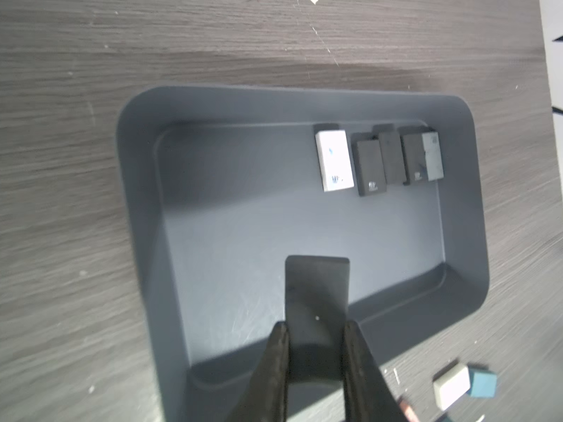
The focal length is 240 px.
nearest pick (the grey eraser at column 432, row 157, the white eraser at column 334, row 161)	the white eraser
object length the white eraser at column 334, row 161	4.6 cm
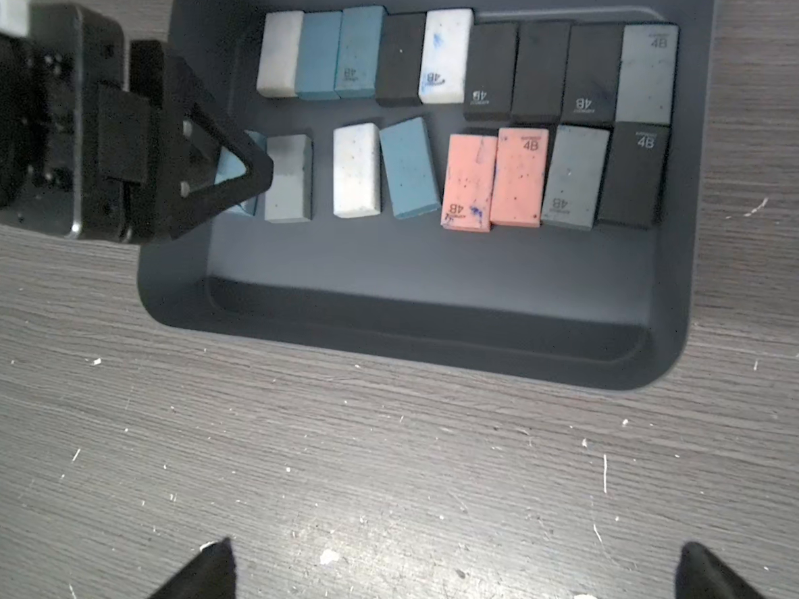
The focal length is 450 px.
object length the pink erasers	4.6 cm
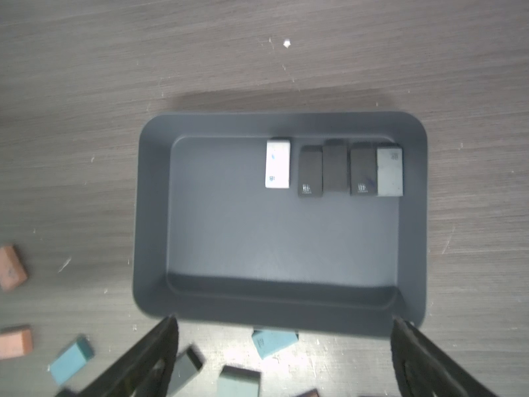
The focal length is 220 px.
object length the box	27.5 cm
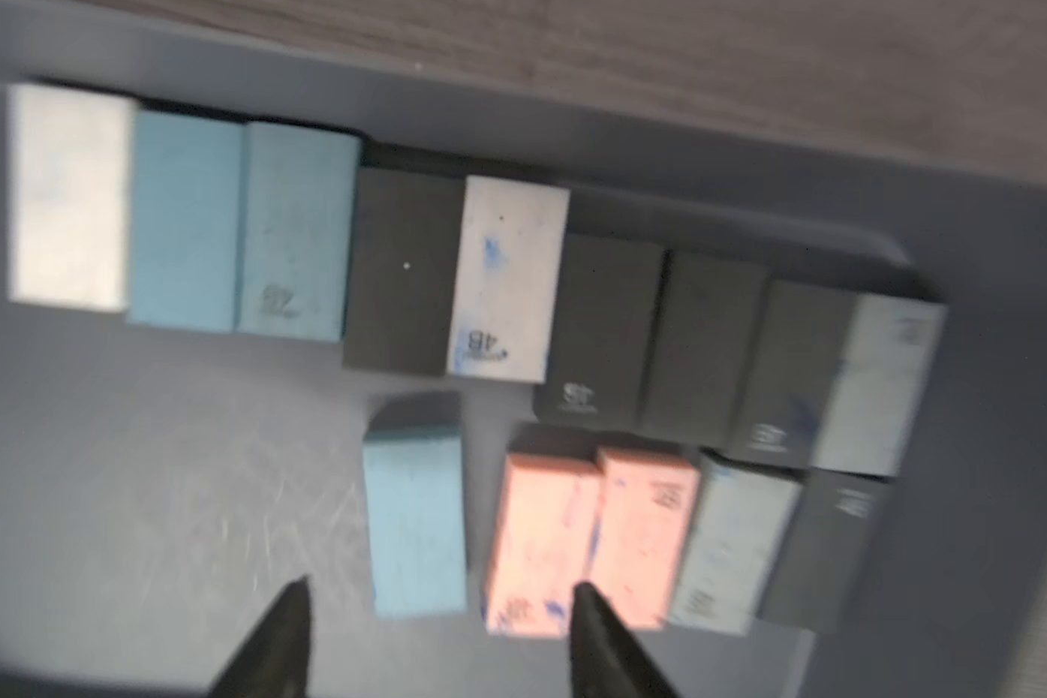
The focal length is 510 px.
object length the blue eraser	4.6 cm
